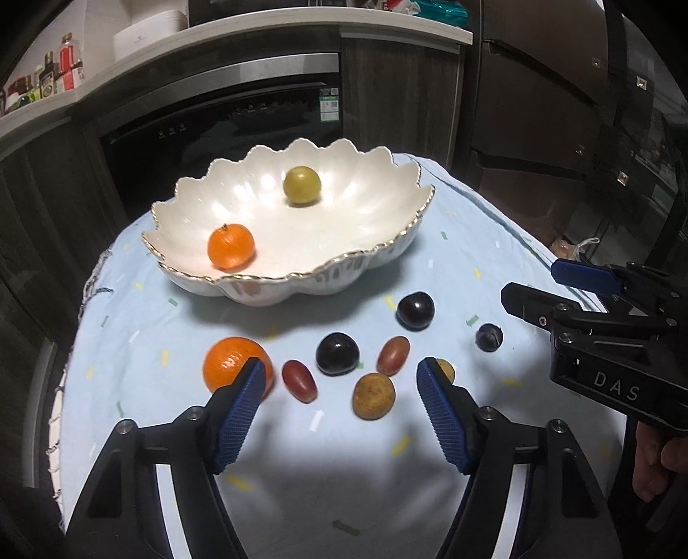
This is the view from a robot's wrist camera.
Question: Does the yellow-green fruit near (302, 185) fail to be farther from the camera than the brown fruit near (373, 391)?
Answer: No

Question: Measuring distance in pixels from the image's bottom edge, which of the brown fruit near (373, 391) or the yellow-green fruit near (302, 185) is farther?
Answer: The yellow-green fruit

